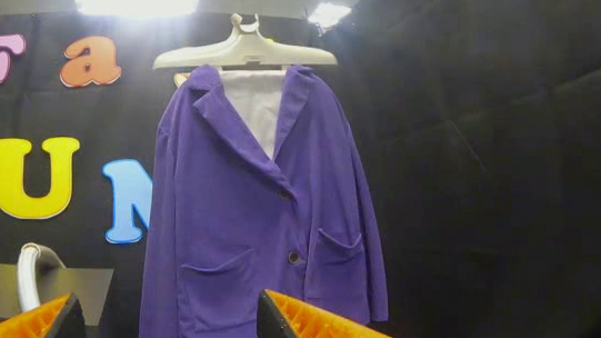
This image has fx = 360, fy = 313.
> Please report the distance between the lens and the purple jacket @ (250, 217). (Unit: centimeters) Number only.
57.3
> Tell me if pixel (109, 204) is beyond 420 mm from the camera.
Yes.
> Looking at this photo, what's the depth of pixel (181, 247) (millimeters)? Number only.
525
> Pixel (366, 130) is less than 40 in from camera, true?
No.
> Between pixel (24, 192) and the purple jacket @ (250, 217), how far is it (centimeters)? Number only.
75.3
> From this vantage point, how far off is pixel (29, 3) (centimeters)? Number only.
223.4
